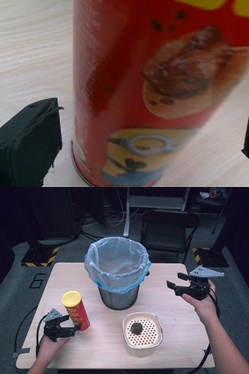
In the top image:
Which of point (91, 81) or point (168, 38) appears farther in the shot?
point (91, 81)

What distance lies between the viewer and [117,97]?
3.30 inches

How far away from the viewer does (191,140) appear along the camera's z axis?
0.190 meters

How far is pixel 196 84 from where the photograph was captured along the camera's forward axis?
0.072m

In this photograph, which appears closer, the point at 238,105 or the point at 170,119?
the point at 170,119

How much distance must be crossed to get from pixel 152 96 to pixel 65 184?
0.105 metres

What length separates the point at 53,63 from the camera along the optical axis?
0.707 ft

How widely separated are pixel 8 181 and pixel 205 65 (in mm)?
62

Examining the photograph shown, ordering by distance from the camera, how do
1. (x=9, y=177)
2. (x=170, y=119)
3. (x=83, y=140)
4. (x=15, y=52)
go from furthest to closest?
(x=15, y=52)
(x=83, y=140)
(x=170, y=119)
(x=9, y=177)

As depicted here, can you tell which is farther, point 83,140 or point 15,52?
point 15,52

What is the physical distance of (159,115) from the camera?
0.084m

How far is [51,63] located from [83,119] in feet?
0.397

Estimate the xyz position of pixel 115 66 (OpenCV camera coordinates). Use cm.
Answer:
(-0.3, -0.8, 7.5)

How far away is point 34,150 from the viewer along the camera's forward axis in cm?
7.1

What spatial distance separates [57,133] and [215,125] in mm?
158

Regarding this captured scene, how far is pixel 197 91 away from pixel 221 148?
13.6 centimetres

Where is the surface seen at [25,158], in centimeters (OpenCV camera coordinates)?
(-2.7, 1.8, 6.6)

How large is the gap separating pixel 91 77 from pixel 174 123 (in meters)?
0.035

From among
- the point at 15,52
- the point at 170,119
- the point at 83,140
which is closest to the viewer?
the point at 170,119

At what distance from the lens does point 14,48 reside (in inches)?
8.60

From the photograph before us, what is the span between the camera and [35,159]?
71 mm

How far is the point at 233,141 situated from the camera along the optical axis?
19.6 centimetres

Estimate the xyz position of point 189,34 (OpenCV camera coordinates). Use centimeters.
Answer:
(1.7, -1.5, 6.0)
